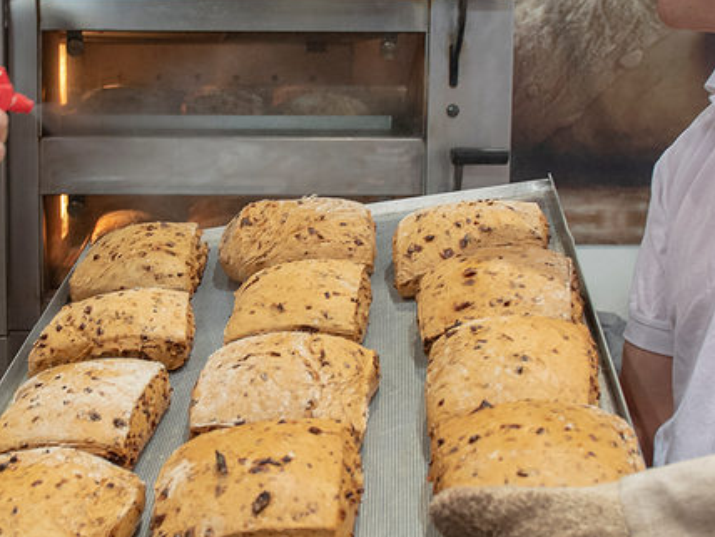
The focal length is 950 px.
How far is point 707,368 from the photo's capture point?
136cm

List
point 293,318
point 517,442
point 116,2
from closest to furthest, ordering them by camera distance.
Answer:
point 517,442
point 293,318
point 116,2

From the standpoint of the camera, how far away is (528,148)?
3561 millimetres

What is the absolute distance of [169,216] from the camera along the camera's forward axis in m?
2.83

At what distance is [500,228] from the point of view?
1.96m

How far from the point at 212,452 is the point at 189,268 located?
72 cm

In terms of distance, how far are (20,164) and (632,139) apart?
2.19 metres

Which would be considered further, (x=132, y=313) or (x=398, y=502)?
(x=132, y=313)

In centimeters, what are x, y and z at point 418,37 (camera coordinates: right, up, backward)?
(18, 68, -280)

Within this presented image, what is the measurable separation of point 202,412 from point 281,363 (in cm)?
15

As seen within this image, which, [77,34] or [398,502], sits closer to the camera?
[398,502]

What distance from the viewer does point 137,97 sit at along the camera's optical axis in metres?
2.77

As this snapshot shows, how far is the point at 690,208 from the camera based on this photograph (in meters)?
1.54

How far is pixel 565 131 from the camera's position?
140 inches

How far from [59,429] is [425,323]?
2.18 feet

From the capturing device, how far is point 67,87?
276 cm

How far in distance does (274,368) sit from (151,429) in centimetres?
23

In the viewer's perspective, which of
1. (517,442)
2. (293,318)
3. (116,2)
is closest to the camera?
(517,442)

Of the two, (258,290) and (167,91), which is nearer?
(258,290)

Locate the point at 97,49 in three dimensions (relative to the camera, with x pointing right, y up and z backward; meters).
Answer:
(-0.77, 0.64, -2.74)

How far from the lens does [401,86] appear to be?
286cm

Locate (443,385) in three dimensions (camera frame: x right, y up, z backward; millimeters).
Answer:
(133, -181, -1516)

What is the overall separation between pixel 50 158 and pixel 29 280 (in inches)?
14.4
